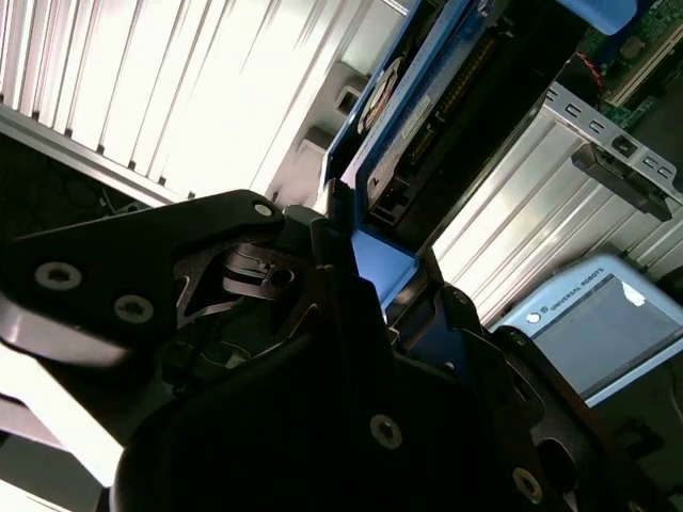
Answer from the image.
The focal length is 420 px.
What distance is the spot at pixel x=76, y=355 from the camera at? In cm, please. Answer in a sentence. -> That's 6.4 centimetres.
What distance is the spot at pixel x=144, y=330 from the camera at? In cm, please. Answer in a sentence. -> That's 6.6 centimetres.
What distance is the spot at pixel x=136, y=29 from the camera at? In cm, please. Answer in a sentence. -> That's 43.8 centimetres.
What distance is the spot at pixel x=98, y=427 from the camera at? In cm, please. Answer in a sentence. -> That's 6.1 centimetres.
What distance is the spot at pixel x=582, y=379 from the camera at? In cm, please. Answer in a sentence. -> That's 62.5 centimetres.
